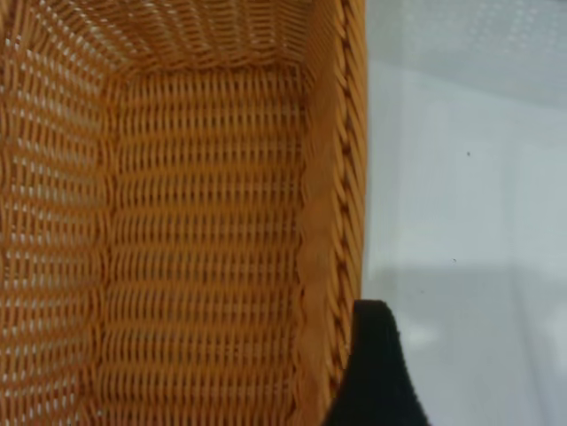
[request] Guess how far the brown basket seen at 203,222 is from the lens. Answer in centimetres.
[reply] I'd estimate 32.1 centimetres.
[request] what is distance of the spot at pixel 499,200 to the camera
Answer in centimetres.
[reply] The depth is 30.4 centimetres.
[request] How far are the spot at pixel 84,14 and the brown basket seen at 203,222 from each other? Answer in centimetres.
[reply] I'd say 13.3 centimetres.
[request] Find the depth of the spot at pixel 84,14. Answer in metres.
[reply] 0.306 metres or so.
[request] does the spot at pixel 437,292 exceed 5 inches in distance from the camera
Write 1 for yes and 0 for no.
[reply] 1
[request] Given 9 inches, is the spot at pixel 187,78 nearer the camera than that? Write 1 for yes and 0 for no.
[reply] 0
